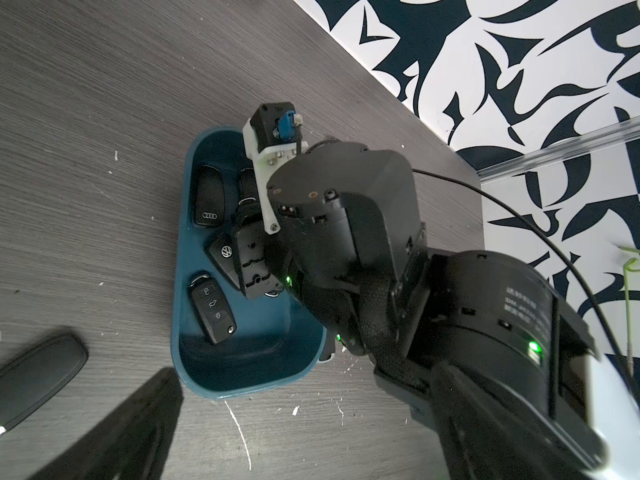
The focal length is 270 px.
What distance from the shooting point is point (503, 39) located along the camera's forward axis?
1.729 ft

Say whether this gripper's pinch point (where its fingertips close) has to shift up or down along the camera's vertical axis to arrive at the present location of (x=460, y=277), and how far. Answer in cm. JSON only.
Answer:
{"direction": "up", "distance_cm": 3.0}

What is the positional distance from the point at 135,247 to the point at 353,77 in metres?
0.494

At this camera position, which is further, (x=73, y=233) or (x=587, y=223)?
(x=587, y=223)

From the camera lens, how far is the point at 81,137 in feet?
0.791

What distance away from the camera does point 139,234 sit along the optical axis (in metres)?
0.262

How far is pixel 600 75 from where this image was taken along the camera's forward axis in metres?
0.578

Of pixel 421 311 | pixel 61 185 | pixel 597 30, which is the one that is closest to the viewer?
pixel 421 311

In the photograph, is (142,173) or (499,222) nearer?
(142,173)

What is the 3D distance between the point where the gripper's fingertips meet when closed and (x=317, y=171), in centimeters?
8.4

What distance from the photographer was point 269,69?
40.4 cm

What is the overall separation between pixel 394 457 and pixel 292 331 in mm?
286

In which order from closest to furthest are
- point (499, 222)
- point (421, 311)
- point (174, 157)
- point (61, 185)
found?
point (421, 311), point (61, 185), point (174, 157), point (499, 222)

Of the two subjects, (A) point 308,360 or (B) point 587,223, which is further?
(B) point 587,223

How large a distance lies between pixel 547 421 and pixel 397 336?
5.8 cm

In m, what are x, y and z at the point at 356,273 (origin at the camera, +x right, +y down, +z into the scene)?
(0.018, 0.016, 0.137)

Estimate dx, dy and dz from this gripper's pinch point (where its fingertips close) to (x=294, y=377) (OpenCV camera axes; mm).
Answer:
(-20, 83, 180)

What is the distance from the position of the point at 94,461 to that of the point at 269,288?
0.184m

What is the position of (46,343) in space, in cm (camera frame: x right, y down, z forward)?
(-21.9, 7.7, 20.1)

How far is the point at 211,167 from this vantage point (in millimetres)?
309

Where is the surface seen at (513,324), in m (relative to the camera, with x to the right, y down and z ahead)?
(0.082, 0.034, 0.122)

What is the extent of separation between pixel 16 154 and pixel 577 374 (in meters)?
0.405

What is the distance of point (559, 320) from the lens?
0.137 meters

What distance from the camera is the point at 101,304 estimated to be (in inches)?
9.24

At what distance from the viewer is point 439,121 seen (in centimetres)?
71.9

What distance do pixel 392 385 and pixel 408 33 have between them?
1.988 feet

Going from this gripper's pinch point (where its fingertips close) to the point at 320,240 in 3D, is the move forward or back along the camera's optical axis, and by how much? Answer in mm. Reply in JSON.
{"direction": "forward", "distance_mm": 27}
